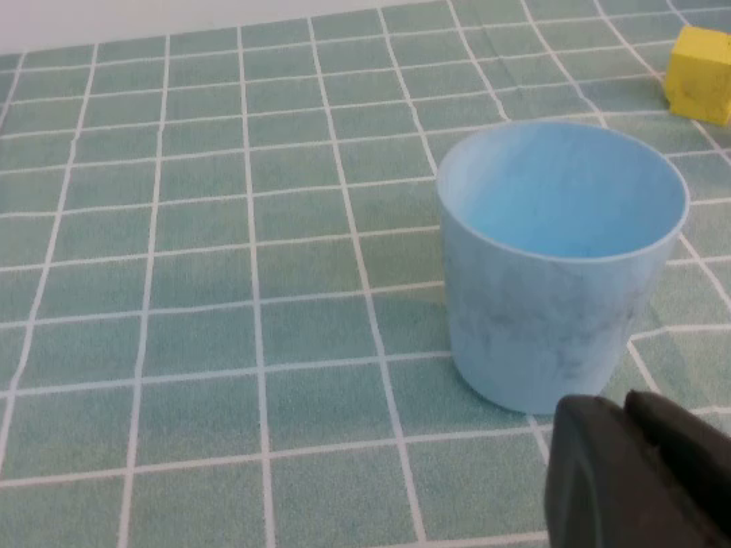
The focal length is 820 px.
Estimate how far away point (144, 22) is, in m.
0.596
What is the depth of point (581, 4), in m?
0.590
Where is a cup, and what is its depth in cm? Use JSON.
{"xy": [559, 262], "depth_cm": 24.3}
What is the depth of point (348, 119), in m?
0.496
